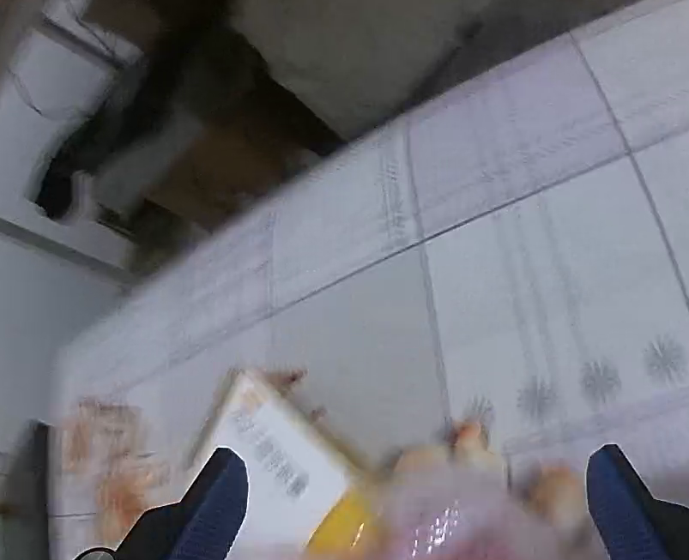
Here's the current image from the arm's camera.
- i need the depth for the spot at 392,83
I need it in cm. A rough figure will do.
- 98 centimeters
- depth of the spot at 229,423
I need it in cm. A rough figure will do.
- 25 centimeters
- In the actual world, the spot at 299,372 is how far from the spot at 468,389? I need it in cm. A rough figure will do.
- 10 centimeters
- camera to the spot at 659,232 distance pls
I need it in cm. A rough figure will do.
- 17 centimeters
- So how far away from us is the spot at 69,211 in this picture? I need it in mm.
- 1007 millimeters
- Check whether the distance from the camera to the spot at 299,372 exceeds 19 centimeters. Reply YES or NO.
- YES
